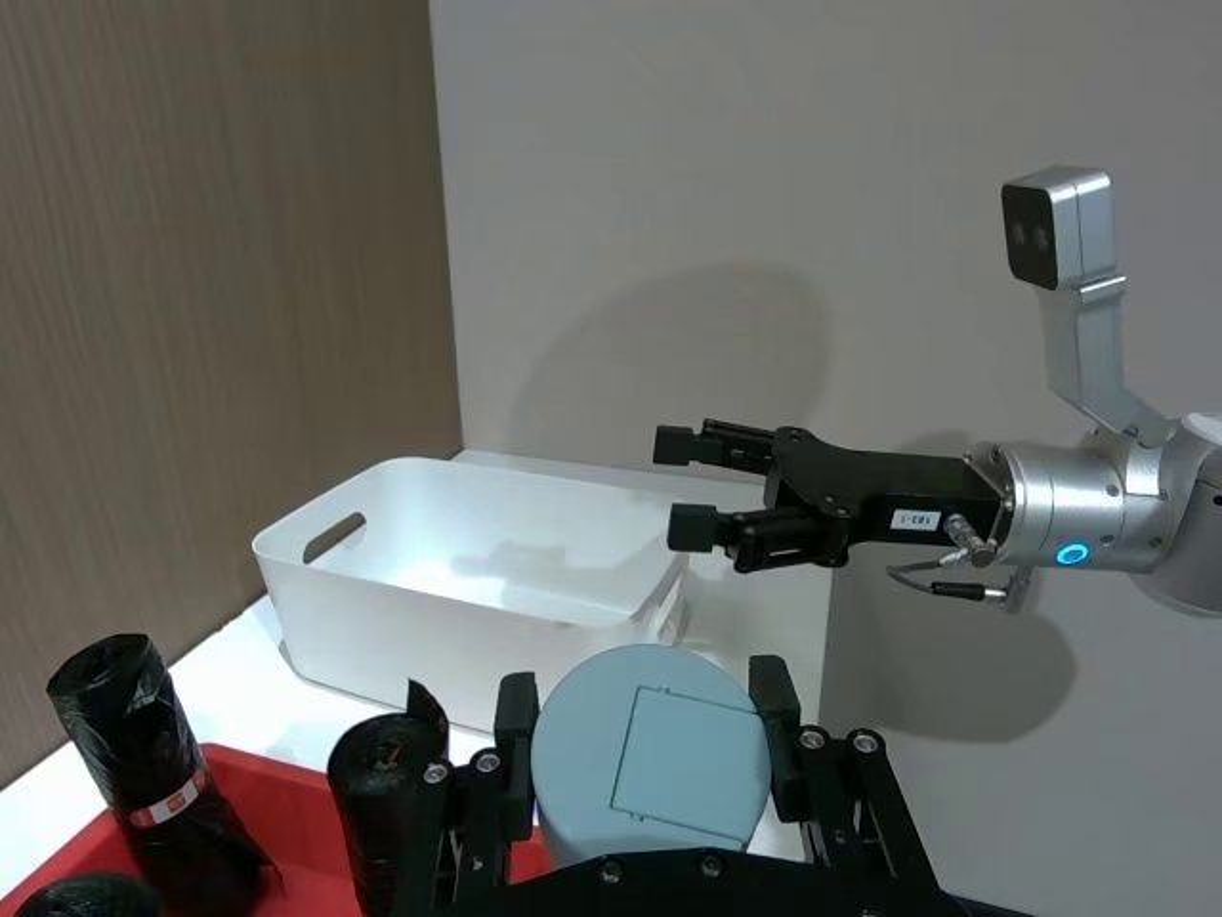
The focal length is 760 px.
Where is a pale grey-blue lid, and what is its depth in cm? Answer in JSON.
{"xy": [650, 755], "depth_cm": 15.6}
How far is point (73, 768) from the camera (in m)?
0.495
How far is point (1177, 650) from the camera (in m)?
0.851
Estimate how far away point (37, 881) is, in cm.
33.8
